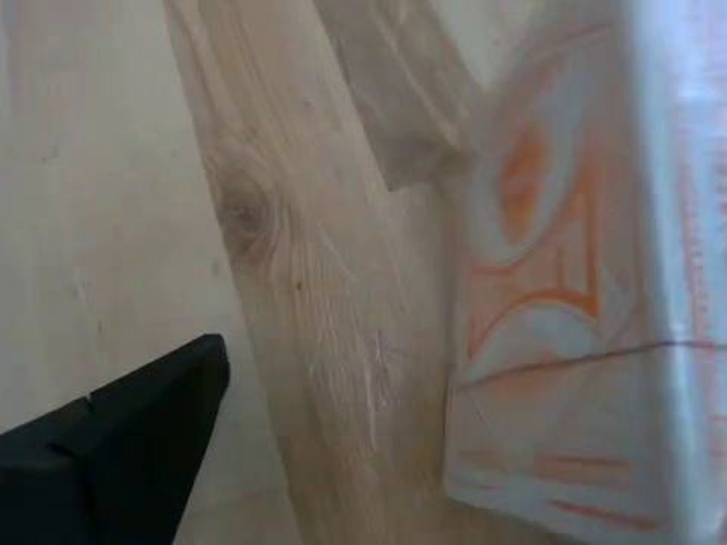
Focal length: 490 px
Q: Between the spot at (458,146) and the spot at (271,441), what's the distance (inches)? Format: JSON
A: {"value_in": 3.2}
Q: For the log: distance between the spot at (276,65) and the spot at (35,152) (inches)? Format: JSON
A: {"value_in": 2.4}
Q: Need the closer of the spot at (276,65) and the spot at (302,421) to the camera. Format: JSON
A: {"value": "spot at (302,421)"}
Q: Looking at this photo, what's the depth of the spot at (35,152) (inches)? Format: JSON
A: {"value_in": 4.3}
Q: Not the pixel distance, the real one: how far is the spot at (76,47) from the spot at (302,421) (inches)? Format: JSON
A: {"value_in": 4.2}
